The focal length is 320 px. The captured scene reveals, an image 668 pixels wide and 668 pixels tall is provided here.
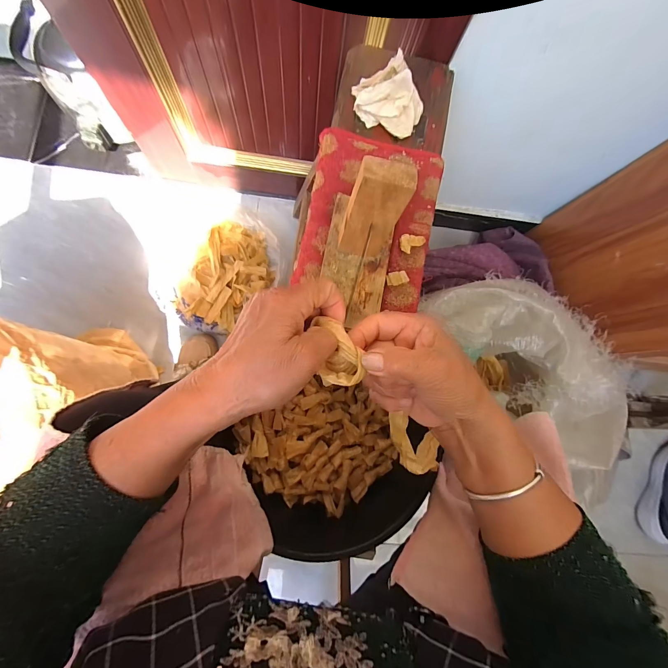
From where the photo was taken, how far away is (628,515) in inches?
34.28

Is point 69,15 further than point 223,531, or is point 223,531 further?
point 69,15

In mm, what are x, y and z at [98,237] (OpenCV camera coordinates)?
(-573, -234, 789)

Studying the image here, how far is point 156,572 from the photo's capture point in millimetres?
294

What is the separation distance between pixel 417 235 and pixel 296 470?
388mm

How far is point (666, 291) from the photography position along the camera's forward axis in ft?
1.706

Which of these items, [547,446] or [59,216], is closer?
[547,446]

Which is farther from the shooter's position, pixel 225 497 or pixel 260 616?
pixel 225 497

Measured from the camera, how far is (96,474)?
20.6 centimetres

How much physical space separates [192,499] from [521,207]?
0.911 meters

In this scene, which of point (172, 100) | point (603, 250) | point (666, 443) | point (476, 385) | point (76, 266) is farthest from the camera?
point (666, 443)

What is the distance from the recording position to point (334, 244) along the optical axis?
35.6cm

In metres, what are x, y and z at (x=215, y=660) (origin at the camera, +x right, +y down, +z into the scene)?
(-0.069, 0.191, 0.190)

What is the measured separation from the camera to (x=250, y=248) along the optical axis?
774 millimetres

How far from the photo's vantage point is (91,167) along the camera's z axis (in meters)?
0.821

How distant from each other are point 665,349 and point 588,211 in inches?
13.00

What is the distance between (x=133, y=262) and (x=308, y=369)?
774 mm

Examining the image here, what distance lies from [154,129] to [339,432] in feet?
2.288

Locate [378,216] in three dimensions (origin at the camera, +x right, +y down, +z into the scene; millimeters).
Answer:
(39, -102, 282)

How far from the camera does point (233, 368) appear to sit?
204 mm

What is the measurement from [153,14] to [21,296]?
0.667m

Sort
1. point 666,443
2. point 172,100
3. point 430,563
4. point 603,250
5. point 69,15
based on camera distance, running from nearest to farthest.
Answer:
point 430,563, point 69,15, point 172,100, point 603,250, point 666,443

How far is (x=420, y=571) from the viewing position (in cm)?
35.1
